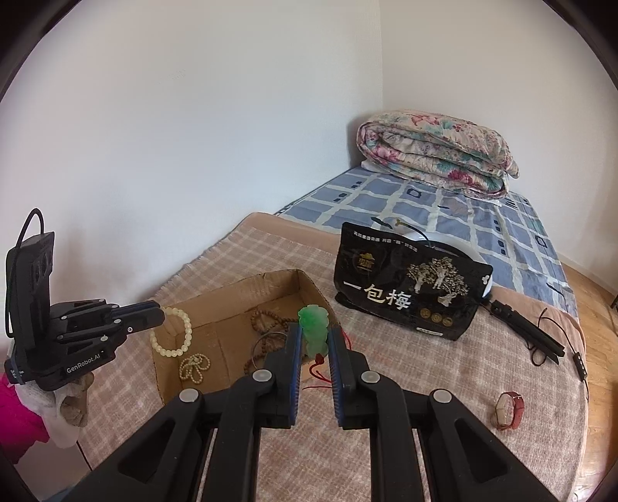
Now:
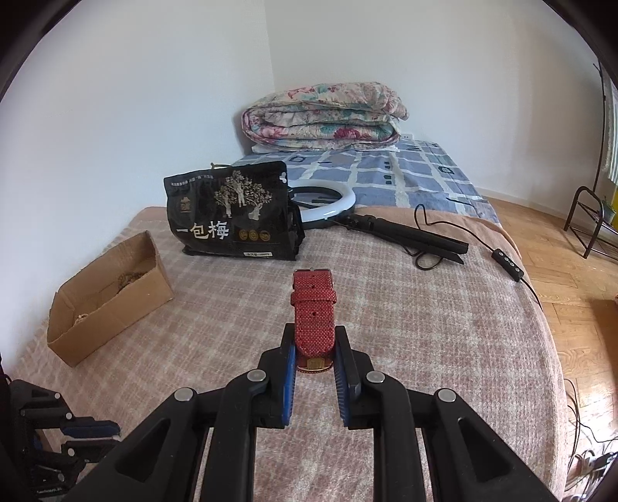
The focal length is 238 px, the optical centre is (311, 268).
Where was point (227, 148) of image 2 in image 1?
[337, 156]
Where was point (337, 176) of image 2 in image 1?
[460, 231]
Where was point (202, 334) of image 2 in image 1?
hidden
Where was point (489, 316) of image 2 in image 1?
[563, 409]
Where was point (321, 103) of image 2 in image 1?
[444, 140]
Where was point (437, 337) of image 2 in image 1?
[537, 423]
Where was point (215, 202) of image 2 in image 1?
[406, 273]
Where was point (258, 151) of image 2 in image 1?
[368, 168]
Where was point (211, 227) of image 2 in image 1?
[392, 294]
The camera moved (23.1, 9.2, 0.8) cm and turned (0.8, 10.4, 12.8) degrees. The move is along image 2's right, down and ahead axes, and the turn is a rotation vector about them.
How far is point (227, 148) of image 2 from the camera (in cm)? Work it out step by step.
Same point in image 1: (337, 156)
Lens distortion: too large to triangulate
Depth by eye ≈ 97.4 cm
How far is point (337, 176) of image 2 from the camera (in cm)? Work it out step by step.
Same point in image 1: (460, 231)
Lens distortion: too large to triangulate
Depth by eye ≈ 70.3 cm
